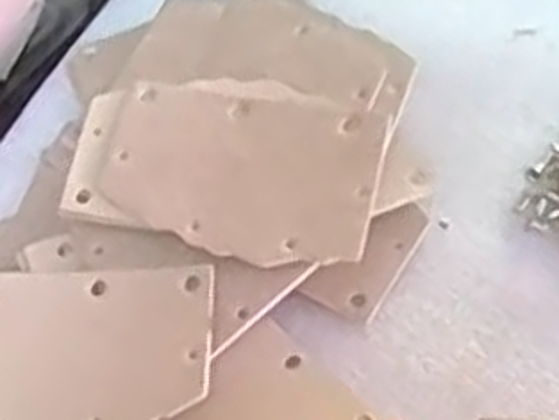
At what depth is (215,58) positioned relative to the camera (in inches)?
15.28

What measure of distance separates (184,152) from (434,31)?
11.0 cm

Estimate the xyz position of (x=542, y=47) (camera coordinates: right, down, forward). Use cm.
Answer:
(9.1, -5.6, 40.9)

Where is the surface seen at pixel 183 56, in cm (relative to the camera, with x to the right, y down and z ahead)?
(-3.3, -5.2, 39.0)

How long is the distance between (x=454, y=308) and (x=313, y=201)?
5.4cm

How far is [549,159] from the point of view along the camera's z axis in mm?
375

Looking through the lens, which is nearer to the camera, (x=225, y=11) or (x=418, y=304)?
(x=418, y=304)

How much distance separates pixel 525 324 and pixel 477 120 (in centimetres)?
7.6

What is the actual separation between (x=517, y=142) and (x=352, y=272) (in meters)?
0.073

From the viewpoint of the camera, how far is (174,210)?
1.164 feet

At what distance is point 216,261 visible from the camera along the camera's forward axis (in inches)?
13.73

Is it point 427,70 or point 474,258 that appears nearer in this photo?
point 474,258

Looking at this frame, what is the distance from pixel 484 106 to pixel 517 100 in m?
0.011

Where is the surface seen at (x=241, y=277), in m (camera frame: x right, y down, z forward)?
(-0.011, 0.020, 0.348)

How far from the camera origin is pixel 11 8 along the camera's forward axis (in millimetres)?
416

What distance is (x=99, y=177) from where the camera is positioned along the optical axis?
1.189ft

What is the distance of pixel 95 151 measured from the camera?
1.206 ft

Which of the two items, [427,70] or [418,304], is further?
[427,70]

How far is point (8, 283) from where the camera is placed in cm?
36.0

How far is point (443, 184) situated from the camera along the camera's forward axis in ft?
1.228

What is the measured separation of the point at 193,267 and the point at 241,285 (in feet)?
0.052
